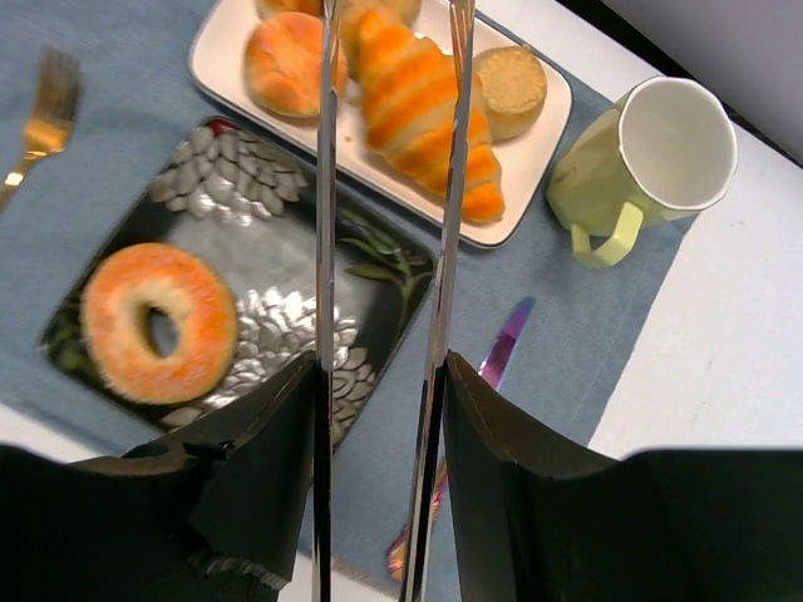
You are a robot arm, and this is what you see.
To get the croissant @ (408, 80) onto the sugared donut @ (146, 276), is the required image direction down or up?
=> down
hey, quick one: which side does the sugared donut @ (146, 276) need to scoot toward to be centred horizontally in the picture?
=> right
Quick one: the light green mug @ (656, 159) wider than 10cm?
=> no
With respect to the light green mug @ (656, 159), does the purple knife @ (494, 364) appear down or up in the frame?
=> down
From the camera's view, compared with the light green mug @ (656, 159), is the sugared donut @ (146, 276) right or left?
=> left
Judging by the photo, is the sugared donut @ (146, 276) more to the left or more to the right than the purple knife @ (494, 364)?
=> left
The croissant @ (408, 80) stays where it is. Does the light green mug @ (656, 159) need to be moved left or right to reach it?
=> left
